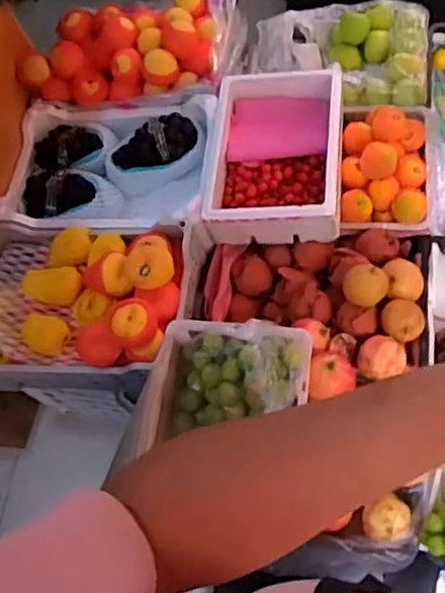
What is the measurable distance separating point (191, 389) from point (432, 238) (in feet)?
2.090

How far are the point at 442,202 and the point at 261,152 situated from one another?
0.466 meters

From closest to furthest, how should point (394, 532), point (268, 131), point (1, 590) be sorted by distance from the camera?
point (1, 590) < point (394, 532) < point (268, 131)

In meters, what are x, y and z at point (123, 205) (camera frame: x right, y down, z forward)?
(-0.257, -0.238, 1.689)

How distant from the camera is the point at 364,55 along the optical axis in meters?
1.747

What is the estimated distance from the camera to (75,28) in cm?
179.3

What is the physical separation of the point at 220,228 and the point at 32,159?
604mm

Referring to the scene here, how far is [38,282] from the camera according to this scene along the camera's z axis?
59.41 inches

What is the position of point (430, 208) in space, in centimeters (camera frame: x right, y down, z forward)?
(49.7, -20.9, 150.6)

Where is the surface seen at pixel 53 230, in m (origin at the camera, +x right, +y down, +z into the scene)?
(-0.430, -0.170, 1.656)

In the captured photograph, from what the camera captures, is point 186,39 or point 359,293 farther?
point 186,39

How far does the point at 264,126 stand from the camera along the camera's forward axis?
5.301 ft

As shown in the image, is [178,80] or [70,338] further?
[178,80]

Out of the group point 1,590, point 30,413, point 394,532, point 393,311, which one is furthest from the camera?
point 30,413

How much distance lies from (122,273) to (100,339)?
0.550ft

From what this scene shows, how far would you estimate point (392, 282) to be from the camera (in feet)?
4.520

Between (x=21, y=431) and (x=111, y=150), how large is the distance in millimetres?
861

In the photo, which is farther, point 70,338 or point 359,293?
point 70,338

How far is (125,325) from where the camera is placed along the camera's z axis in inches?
53.17

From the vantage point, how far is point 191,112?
5.443ft

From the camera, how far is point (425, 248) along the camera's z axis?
1441 millimetres

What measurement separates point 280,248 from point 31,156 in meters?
0.731

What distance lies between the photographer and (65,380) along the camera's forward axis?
1.565m
